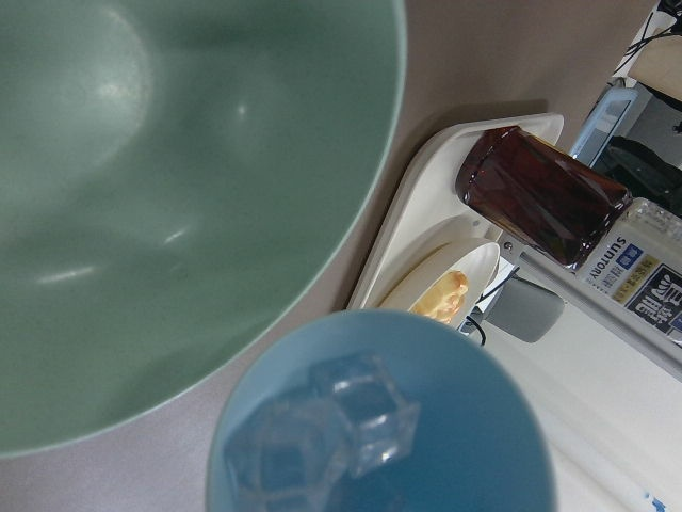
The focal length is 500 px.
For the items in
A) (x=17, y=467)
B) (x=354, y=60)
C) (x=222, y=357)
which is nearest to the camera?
(x=354, y=60)

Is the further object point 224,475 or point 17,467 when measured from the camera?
point 17,467

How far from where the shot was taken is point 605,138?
980 mm

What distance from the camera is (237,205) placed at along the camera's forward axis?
16.4cm

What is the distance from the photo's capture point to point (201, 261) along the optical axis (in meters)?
0.161

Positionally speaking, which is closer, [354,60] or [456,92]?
[354,60]

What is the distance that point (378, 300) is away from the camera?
0.383m

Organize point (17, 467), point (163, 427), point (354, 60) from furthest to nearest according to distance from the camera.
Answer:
point (163, 427), point (17, 467), point (354, 60)

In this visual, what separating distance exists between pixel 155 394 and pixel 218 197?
0.064m

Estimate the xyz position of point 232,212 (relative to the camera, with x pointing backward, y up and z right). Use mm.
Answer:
(-164, 15, -36)

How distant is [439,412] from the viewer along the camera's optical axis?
159 mm

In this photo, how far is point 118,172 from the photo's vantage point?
0.144 m

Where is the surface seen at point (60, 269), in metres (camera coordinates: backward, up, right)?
(-0.141, -0.003, -0.080)

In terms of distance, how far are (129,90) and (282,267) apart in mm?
67

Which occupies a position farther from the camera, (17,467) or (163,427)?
(163,427)

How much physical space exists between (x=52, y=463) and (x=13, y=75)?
0.577ft

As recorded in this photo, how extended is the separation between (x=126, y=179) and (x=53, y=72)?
36mm

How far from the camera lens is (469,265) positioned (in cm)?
47.2

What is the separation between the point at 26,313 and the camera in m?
0.130

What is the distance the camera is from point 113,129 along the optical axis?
0.137 m

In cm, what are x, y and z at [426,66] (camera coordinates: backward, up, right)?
(-23.9, 9.3, 4.1)

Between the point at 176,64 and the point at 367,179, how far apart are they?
6.3 cm
